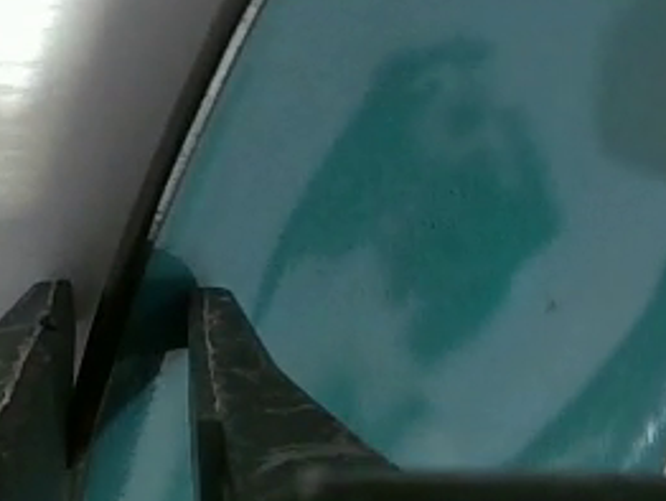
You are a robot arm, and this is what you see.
How far off is the point at (532, 235) from whoever took this picture?
Answer: 19.5 cm.
Is the point at (161, 240) more than 30 cm from where the picture was taken? (yes/no)
Answer: No.
Between the point at (532, 235) and the point at (123, 237), what's the distance?
Answer: 8.8 cm.
The point at (77, 128) — depth?
Answer: 13.4 cm.
